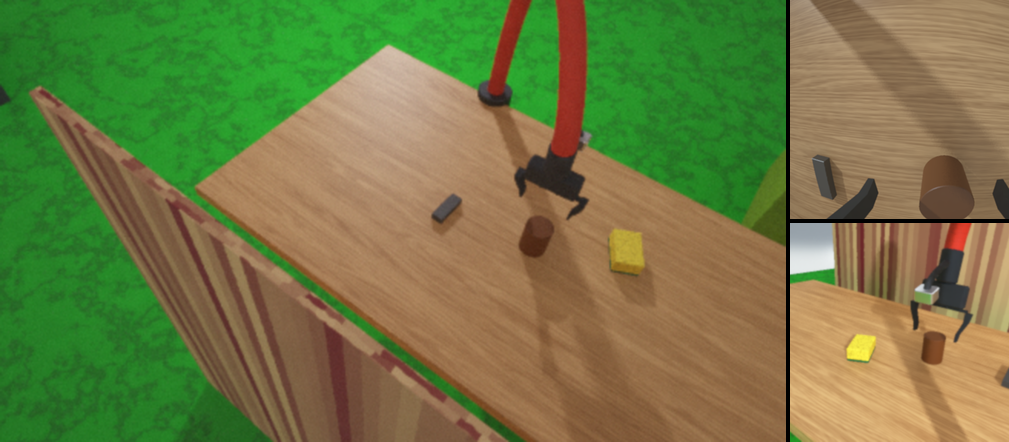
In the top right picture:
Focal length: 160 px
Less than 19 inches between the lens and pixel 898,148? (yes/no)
yes
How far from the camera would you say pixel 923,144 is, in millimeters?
approximately 201 millimeters
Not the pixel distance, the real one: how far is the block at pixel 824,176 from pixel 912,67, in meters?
approximately 0.214 meters
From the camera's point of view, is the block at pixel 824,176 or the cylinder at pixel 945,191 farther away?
the block
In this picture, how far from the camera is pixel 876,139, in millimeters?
approximately 214 millimeters
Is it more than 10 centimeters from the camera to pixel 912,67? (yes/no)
yes
